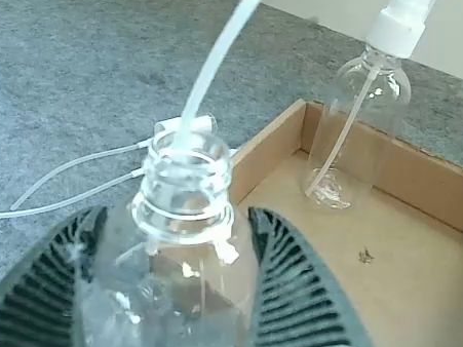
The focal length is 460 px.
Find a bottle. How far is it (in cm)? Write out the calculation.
Pixel: (370, 91)
Endpoints: (338, 71), (409, 100)
Size in pixels = √((409 - 338)² + (100 - 71)²) = 77 px
Actual size ≈ 3.9 cm
Distance from the camera = focal length × actual size / size in pixels = 460 × 3.9 / 77 = 23.3 cm
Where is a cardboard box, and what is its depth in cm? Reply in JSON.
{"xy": [429, 296], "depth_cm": 24.8}
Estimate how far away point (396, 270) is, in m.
0.259
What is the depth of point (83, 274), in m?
0.100
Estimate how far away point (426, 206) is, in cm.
28.9
